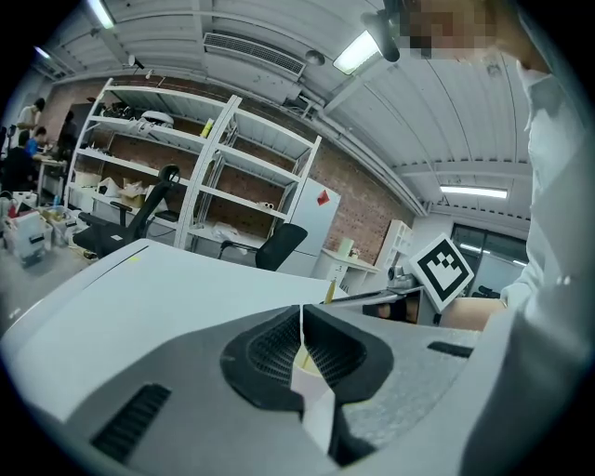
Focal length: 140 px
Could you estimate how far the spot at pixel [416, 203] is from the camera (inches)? ~108.8in
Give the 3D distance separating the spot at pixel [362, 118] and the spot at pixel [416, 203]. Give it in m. ~2.374m
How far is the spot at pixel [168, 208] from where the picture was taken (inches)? ~59.5in
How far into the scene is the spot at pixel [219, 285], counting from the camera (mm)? ~339mm
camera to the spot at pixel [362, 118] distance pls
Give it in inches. ~68.2in
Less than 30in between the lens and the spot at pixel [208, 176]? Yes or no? no
